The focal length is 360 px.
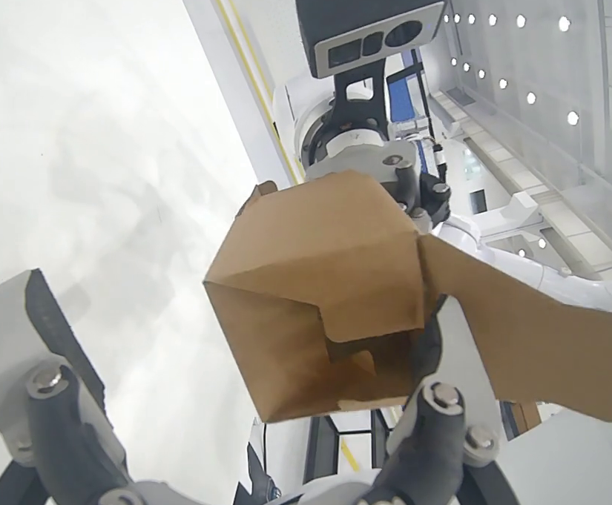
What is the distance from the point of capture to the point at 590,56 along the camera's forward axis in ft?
14.821

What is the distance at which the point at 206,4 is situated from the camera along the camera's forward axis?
7.916 ft

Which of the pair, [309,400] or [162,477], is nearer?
[309,400]

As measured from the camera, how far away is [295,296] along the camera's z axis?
0.131 metres

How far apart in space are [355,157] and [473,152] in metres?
6.937

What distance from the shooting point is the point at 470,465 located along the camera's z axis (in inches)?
3.19

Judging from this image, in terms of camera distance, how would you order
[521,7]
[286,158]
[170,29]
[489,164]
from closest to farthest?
[170,29], [286,158], [521,7], [489,164]

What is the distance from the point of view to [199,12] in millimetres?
2250

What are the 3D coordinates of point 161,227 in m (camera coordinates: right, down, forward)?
(-0.161, -0.029, 0.381)

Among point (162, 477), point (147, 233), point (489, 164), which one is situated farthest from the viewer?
point (489, 164)

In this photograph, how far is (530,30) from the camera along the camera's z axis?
5275 mm

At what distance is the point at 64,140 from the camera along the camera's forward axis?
0.279 m

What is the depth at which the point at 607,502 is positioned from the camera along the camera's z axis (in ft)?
1.034

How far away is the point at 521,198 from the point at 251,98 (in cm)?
461.8

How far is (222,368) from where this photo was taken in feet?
1.414

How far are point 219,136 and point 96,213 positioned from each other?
33.2 centimetres

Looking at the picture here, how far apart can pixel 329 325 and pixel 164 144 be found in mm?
377

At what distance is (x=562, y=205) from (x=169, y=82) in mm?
6385

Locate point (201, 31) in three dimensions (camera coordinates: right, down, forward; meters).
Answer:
(-0.641, -1.367, 2.185)

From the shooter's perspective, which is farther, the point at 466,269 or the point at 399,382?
the point at 399,382

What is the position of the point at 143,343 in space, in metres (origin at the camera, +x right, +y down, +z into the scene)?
(-0.152, 0.085, 0.311)

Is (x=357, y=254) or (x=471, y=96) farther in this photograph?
(x=471, y=96)
